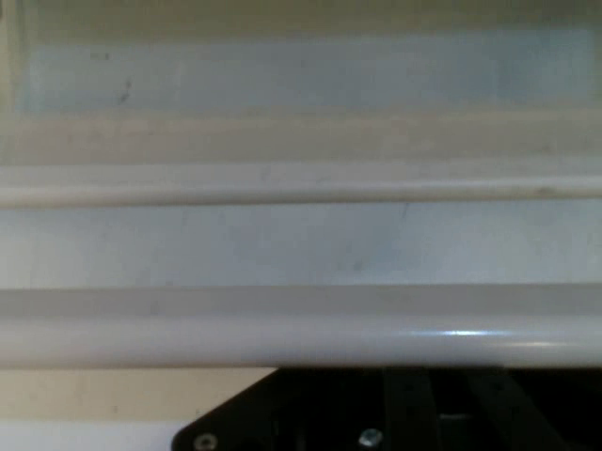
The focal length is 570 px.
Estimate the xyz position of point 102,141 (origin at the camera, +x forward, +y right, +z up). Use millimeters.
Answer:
(317, -110, 46)

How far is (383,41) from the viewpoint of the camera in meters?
0.327

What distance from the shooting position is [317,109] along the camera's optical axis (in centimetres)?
31.7

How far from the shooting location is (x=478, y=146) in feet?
1.008

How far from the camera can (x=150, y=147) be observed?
315mm

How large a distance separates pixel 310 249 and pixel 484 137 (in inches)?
4.40

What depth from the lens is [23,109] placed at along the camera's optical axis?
32.5cm

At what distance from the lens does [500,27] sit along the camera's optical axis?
0.326 meters

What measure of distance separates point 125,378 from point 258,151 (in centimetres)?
13.4

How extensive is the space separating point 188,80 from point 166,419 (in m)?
0.183

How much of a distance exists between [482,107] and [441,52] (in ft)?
0.132

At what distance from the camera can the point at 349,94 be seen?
0.319 metres

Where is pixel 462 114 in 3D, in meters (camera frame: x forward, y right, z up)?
(0.313, 0.088, 0.061)

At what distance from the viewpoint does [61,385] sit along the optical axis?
277 mm

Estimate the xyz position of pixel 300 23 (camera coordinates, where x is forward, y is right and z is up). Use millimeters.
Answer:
(332, -1, 118)

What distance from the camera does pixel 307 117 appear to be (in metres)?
0.316

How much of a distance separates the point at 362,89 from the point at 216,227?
11.2 centimetres

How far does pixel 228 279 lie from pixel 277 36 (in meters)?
0.144
